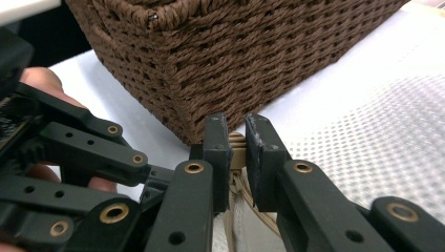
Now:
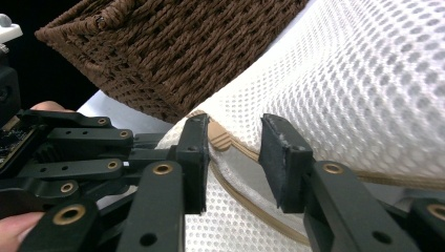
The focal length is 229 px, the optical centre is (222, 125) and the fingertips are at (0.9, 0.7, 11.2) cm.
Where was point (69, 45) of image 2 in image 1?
[89, 9]
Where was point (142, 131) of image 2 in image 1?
[134, 126]
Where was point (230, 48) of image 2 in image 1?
[261, 82]
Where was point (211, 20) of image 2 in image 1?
[257, 50]
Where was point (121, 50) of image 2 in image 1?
[161, 56]
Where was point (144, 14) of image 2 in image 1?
[200, 25]
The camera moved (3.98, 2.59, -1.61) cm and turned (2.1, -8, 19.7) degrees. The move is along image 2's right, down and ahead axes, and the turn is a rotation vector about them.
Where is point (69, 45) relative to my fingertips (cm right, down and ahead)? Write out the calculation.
In image 1: (89, 9)
Lens distortion: small
Corrected for the turn = (89, 9) rotated by (-2.1, 8, -19.7) degrees = (103, 69)
Shift in x = 103 - 69 = 34 px
Pixels from centre = 103 - 222 = -119 px
Depth = (focal length * move right - pixels from centre * move ahead) / shift = (229 * 3.98 - (-119) * (-1.61)) / 34 = (911.42 - 191.59) / 34 = 719.83 / 34 = 21.2 cm
Right of the camera ~ -14.3 cm
Down from the camera ~ -7.5 cm
Offset = (right, down, depth) - fingertips = (-14.3, -7.5, 21.2) - (0.9, 0.7, 11.2) = (-15.2, -8.2, 10.0) cm
Is that point where the fingertips would close? no
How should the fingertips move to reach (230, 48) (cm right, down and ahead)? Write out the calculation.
In image 1: (261, 82)
Lens distortion: small
Corrected for the turn = (261, 82) rotated by (-2.1, 8, -19.7) degrees = (278, 73)
Shift in x = 278 - 230 = 48 px
Pixels from centre = 278 - 222 = 56 px
Depth = (focal length * move right - pixels from centre * move ahead) / shift = (229 * 3.98 - 56 * (-1.61)) / 48 = (911.42 - (-90.16)) / 48 = 1001.58 / 48 = 20.9 cm
Right of the camera = (x - centre x) * depth / focal length = (230 - 222) * 20.9 / 229 = 0.7 cm
Down from the camera = (y - centre y) * depth / focal length = (48 - 125) * 20.9 / 229 = -7.0 cm
Offset = (right, down, depth) - fingertips = (0.7, -7.0, 20.9) - (0.9, 0.7, 11.2) = (-0.2, -7.7, 9.7) cm
Is that point where the fingertips would close? no
